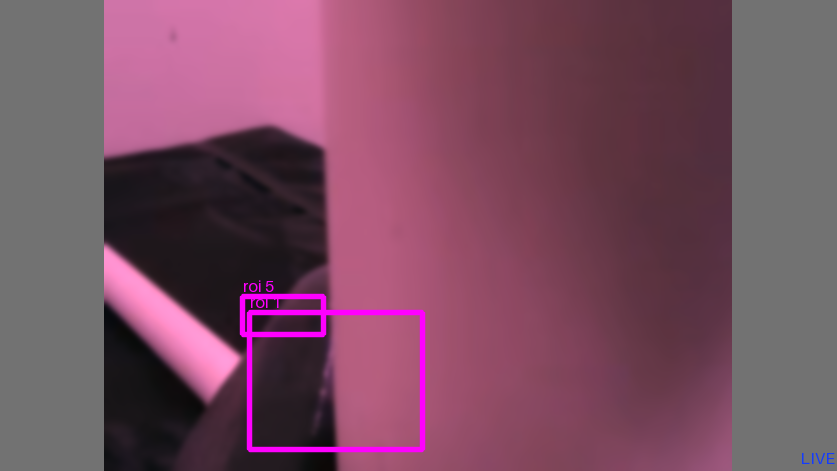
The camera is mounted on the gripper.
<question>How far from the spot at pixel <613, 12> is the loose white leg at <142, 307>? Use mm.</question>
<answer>about 422 millimetres</answer>
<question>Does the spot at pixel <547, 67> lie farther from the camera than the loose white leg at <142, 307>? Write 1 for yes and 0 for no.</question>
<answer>0</answer>
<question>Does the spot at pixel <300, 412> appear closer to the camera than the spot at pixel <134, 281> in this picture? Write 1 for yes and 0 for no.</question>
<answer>1</answer>
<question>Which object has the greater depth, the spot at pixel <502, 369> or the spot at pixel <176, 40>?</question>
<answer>the spot at pixel <176, 40></answer>
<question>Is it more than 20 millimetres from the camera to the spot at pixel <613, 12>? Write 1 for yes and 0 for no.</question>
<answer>1</answer>
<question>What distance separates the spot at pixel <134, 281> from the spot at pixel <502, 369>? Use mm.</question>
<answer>about 428 millimetres</answer>
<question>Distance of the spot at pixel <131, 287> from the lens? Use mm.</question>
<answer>about 431 millimetres</answer>
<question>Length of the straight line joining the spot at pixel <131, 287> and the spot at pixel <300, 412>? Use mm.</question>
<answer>about 408 millimetres</answer>
